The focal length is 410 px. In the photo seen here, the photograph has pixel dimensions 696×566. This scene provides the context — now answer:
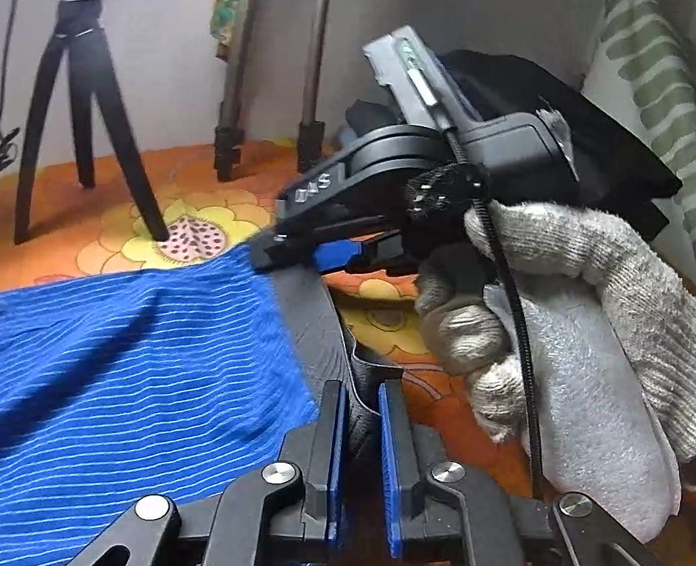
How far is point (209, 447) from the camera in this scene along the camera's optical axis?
0.156 metres

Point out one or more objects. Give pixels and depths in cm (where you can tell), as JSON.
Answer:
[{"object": "striped pillow", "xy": [666, 109], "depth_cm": 41.0}, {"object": "small black tripod", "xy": [82, 109], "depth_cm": 23.8}, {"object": "pants", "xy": [116, 411], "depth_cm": 15.5}, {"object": "dark grey waistband", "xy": [314, 323]}]

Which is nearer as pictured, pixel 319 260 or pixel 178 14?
pixel 319 260

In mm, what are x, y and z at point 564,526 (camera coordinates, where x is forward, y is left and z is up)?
(58, -39, -44)

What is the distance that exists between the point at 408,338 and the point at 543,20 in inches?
21.18

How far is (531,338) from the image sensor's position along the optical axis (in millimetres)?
132

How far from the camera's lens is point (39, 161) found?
308 millimetres

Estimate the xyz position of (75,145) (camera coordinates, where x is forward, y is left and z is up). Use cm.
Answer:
(25.9, 21.3, 10.7)

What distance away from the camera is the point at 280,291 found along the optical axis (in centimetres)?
21.0

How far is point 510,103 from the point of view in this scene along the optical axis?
0.867 ft

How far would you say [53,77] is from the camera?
182 millimetres

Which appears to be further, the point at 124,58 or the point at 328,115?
the point at 328,115

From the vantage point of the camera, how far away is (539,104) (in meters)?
0.270

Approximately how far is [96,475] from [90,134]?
25.1 centimetres

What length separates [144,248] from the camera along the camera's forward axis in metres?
0.252

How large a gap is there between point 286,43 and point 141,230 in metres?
0.245

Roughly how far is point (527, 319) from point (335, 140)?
1.071 feet

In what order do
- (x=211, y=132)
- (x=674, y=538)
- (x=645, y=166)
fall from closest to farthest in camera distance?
1. (x=674, y=538)
2. (x=645, y=166)
3. (x=211, y=132)
